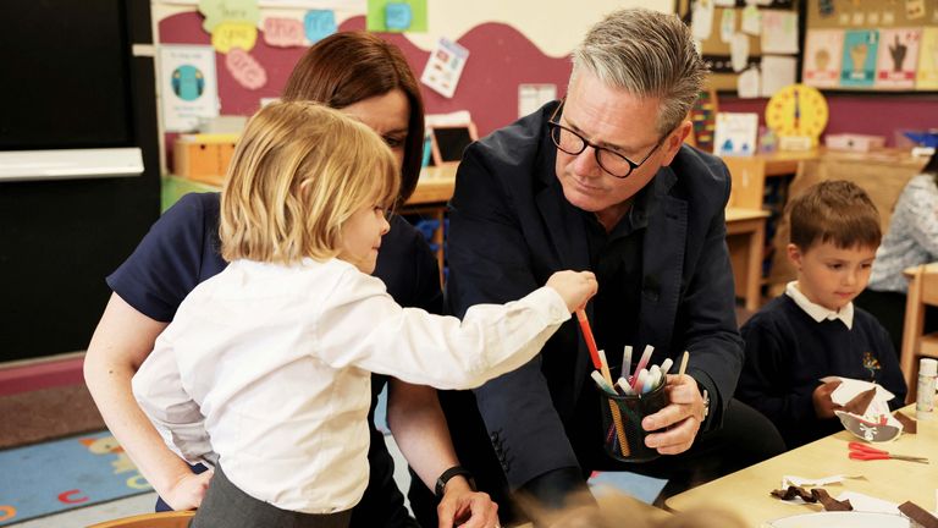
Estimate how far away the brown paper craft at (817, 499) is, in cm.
132.4
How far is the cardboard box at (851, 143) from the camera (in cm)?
553.1
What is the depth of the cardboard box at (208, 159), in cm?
354.3
